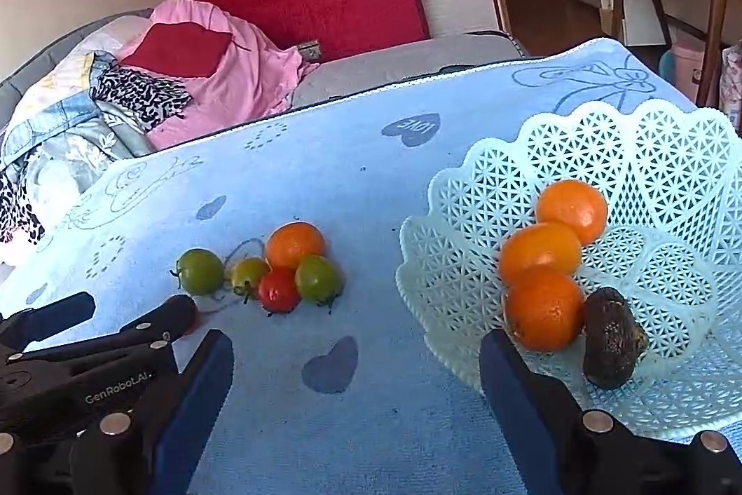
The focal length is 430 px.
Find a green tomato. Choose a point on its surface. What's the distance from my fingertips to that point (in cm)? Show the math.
Where the fingertips would meet: pixel (355, 346), depth: about 12.9 cm
Green tomato: pixel (200, 271), depth: about 29.5 cm
Forward = object depth - fingertip depth = 29.5 - 12.9 = 16.6 cm
Right of the fingertips: about -11.0 cm
Down from the fingertips: about -0.5 cm
Distance = sqrt(forward^2 + right^2 + down^2) = sqrt(16.6^2 + (-11.0)^2 + (-0.5)^2) = 19.9 cm
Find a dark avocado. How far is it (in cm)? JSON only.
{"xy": [616, 338], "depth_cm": 13.6}
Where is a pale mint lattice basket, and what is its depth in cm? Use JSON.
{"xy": [717, 246], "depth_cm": 17.1}
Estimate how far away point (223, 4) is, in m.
2.965
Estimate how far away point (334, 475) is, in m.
0.172
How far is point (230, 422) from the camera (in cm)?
21.1
